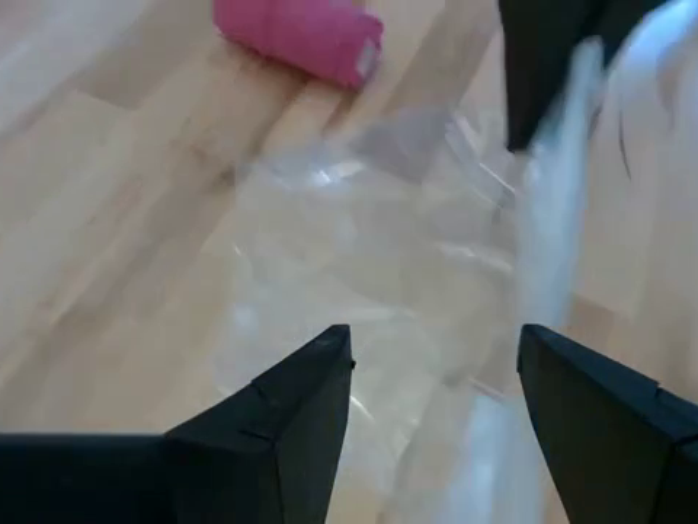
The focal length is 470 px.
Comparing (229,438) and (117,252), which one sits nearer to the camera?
(229,438)

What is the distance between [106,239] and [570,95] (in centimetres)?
22.4

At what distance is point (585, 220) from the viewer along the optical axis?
26.3 centimetres

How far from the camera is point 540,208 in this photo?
13.1 cm

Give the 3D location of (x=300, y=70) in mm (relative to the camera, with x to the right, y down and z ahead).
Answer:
(-32, -127, 314)

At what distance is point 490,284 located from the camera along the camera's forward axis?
242 millimetres

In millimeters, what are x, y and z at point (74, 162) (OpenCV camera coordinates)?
(-153, -56, 272)

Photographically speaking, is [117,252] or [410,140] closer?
[117,252]

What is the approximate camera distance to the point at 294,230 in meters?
0.26

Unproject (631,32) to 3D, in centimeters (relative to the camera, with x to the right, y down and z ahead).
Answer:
(7.9, -6.4, 12.6)

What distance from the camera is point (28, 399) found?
0.21 meters

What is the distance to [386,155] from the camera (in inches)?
11.11

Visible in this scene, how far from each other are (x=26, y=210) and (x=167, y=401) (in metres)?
0.13

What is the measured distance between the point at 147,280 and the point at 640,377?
22.1 cm

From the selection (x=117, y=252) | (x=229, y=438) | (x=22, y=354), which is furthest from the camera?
(x=117, y=252)

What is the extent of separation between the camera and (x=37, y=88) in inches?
11.76

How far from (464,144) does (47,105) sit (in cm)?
25.3

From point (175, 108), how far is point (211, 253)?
108mm

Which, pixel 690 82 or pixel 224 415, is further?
pixel 690 82

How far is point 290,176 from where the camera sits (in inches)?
10.70

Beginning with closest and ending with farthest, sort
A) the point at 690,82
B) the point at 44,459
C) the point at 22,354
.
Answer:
the point at 44,459
the point at 22,354
the point at 690,82

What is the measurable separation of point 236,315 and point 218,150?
105mm

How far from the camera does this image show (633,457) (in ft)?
0.20
